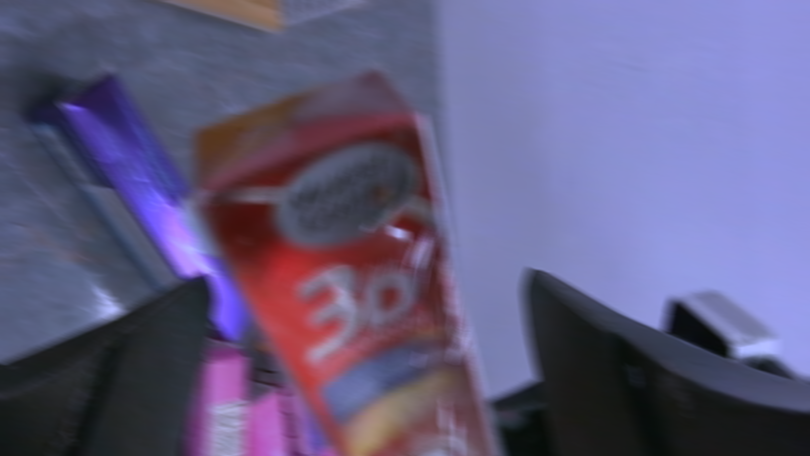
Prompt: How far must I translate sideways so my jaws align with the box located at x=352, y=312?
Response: 0.4 centimetres left.

